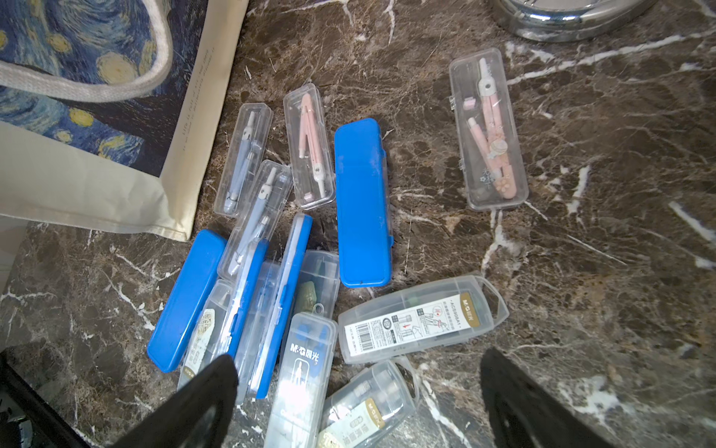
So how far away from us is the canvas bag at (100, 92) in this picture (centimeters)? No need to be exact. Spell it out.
nineteen centimetres
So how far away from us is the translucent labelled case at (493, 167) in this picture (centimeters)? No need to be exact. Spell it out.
twenty-one centimetres
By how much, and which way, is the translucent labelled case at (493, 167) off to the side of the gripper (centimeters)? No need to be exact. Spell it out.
right: eleven centimetres
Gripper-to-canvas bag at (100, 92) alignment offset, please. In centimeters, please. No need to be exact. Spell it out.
left: twenty centimetres, then up: nine centimetres
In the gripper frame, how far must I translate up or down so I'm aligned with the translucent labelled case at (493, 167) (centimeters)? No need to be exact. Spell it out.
up: three centimetres
